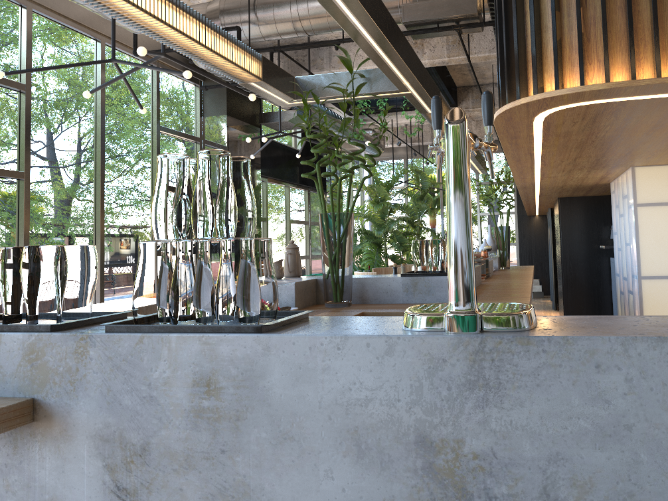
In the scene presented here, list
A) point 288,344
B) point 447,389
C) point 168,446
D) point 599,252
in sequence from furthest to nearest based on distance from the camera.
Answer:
point 599,252, point 168,446, point 288,344, point 447,389

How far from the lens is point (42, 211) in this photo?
5.91 m

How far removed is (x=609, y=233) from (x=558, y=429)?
26.8 ft

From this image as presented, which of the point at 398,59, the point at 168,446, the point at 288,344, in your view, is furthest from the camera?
the point at 398,59

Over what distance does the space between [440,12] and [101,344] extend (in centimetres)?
438

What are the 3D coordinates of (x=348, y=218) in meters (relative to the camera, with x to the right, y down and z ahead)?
(0.08, -0.18, 3.24)

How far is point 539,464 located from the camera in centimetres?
111

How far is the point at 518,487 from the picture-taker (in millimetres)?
1126

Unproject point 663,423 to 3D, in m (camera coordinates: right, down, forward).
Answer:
(0.59, 0.31, 1.04)

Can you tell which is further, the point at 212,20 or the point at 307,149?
the point at 307,149

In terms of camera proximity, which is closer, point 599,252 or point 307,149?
point 599,252

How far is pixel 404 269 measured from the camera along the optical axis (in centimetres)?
385

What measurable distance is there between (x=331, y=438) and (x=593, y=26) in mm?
2200

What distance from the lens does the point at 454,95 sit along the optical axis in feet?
35.3

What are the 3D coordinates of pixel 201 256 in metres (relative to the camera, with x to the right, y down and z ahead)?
(-0.31, 0.01, 1.43)

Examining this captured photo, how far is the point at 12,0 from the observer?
554cm

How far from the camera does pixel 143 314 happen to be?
145 cm

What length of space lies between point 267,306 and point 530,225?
46.1ft

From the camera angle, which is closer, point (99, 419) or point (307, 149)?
point (99, 419)

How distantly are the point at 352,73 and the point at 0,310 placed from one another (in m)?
2.44

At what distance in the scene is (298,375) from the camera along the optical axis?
127 centimetres

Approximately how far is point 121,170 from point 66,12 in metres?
1.75

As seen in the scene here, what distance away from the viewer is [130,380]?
141 cm
